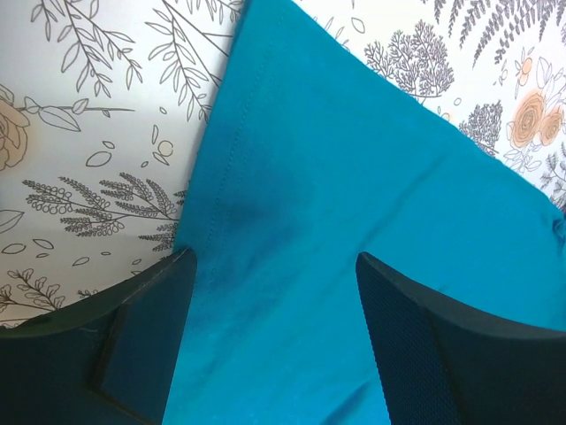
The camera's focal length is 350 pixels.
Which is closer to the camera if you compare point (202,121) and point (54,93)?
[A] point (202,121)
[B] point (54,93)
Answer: B
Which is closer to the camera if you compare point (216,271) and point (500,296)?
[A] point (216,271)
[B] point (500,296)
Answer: A
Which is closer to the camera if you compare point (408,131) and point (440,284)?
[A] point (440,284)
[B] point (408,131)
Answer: B
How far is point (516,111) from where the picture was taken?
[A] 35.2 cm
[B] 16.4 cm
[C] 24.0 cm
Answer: C
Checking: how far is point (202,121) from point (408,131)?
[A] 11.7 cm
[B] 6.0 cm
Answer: A
